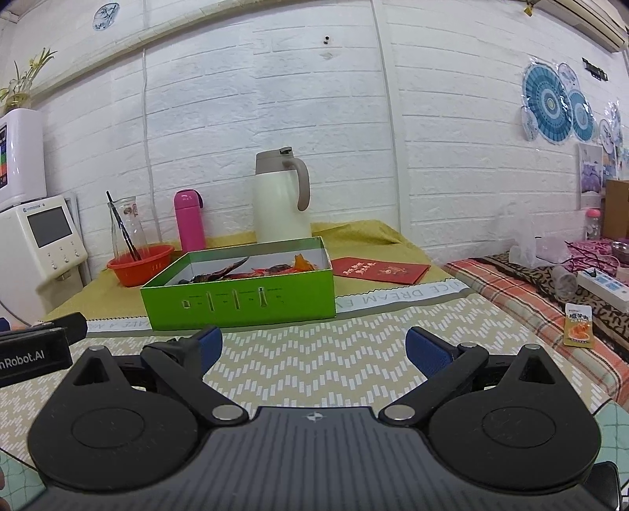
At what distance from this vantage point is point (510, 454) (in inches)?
1.43

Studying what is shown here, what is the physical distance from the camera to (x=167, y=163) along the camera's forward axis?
2.274 ft

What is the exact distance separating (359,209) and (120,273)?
0.633 meters

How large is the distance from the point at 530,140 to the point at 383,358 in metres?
0.953

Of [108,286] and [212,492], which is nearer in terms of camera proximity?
[212,492]

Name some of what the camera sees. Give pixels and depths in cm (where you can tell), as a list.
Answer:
- packets (265, 272)
- red envelope (379, 270): 54.7 cm

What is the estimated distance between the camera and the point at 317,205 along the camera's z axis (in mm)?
763

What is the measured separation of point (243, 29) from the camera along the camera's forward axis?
60.8 centimetres

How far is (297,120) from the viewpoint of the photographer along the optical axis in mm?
699

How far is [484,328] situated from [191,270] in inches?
21.24

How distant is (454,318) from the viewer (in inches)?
13.61

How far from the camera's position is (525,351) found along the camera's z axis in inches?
2.91

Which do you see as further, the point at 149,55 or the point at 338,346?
the point at 149,55

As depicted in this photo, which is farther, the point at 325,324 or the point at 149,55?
the point at 149,55

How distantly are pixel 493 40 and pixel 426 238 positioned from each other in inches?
29.46

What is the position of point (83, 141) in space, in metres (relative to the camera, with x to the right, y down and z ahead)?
(-0.720, -0.353, 0.635)

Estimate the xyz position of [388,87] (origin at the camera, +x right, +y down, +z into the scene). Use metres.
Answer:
(0.193, -0.459, 0.684)

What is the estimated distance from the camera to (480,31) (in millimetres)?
639
